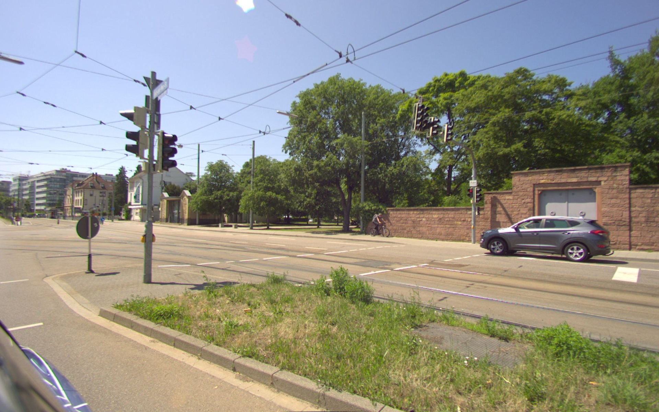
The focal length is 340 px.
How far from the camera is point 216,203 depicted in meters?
46.9

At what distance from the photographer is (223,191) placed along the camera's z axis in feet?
157

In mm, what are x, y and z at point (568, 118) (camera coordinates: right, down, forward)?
(14358, -4898, 20133)

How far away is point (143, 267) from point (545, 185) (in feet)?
61.2

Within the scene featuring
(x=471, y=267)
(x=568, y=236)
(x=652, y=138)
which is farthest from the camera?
(x=652, y=138)

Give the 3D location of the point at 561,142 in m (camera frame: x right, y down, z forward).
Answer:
(14.73, -3.78, 21.31)

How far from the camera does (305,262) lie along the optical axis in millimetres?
12029

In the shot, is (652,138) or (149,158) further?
(652,138)

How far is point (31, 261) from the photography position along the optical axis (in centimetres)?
1186

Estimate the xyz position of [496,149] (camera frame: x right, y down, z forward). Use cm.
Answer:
(1092, -342, 2174)

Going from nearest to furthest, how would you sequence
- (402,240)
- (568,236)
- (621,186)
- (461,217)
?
1. (568,236)
2. (621,186)
3. (461,217)
4. (402,240)

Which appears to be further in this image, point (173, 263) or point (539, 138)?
point (539, 138)

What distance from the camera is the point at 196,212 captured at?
47.6 m

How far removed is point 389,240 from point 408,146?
13333 mm

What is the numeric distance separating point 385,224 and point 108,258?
17.3 meters

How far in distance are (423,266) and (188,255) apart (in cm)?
956

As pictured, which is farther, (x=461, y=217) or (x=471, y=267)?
(x=461, y=217)

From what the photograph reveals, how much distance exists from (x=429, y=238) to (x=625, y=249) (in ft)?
37.5

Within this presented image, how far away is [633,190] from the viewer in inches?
602

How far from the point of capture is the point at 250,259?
1334 centimetres

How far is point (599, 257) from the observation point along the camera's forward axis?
11.8 meters

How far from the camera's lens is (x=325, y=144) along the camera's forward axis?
2883 centimetres

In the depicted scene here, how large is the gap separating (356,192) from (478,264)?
20.6 m
